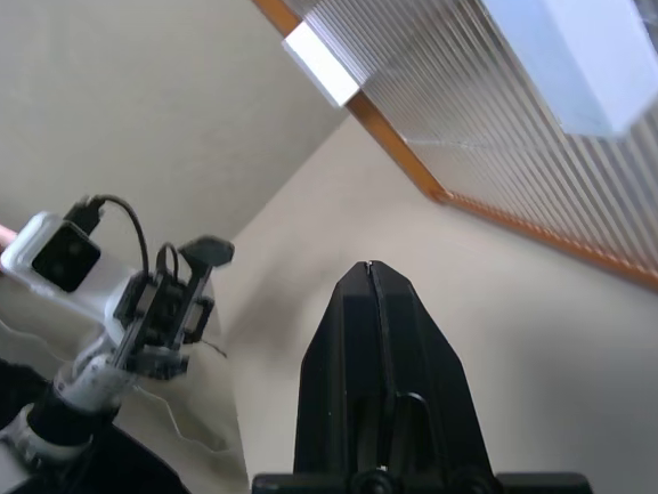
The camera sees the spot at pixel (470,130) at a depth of 23 centimetres.
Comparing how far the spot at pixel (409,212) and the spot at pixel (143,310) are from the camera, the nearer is the spot at pixel (143,310).
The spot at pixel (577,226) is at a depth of 22 centimetres.
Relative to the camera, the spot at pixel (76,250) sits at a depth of 33 centimetres.
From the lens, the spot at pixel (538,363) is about 23 centimetres away.
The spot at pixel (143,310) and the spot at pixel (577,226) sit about 30 centimetres from each other.
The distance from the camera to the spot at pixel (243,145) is 89 centimetres.
